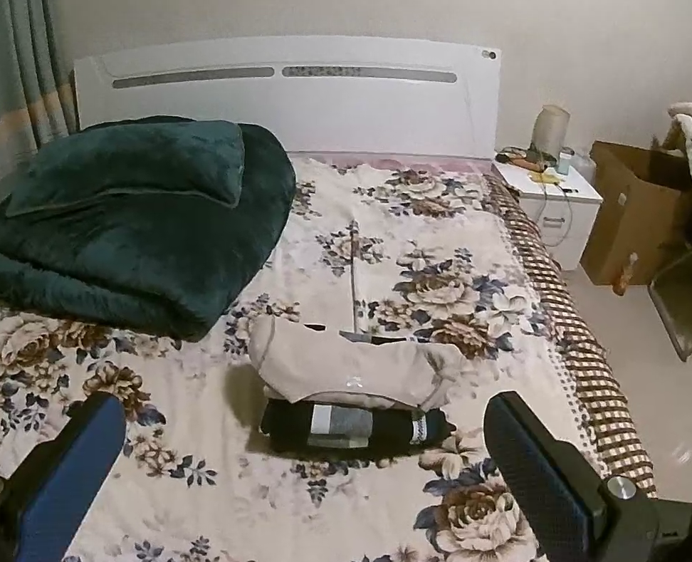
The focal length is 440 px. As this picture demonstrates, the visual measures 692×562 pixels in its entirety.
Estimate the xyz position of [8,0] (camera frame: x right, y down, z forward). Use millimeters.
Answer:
(-1203, -1023, 968)

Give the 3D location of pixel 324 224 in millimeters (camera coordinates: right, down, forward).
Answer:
(-61, -164, 1265)

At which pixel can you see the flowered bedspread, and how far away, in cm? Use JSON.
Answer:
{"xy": [227, 495], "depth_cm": 62.9}

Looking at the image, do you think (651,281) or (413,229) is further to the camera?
(651,281)

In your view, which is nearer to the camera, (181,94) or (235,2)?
(235,2)

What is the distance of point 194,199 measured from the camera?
1047 mm

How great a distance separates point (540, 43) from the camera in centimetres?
151.0

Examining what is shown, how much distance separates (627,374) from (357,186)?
1305 mm

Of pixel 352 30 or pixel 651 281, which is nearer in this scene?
pixel 352 30

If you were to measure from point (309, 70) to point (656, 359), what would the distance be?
1.885 meters

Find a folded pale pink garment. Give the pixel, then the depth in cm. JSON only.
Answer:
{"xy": [349, 370], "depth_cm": 70.1}

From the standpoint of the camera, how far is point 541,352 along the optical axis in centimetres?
89.0

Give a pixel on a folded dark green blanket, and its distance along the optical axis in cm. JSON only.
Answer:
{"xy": [129, 225], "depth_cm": 90.8}

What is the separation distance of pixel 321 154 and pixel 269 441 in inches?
48.81

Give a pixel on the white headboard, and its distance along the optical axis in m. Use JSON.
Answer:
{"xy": [285, 96], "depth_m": 1.596}

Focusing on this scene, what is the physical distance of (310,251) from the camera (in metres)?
1.157

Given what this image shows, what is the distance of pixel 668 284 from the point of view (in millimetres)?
1801

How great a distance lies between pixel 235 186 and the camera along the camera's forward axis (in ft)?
3.764

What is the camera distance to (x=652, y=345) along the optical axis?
1.563m

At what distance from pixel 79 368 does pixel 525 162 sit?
5.832ft

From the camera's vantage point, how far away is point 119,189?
3.266ft
